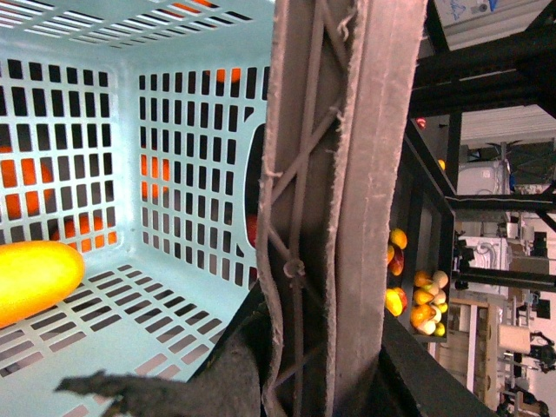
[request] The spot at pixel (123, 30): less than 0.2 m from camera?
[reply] no
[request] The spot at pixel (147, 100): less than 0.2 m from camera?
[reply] no
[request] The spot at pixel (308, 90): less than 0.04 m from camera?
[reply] no
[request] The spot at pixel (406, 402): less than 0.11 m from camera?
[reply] yes
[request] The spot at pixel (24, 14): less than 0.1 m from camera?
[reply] no
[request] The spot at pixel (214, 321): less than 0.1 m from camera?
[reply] no
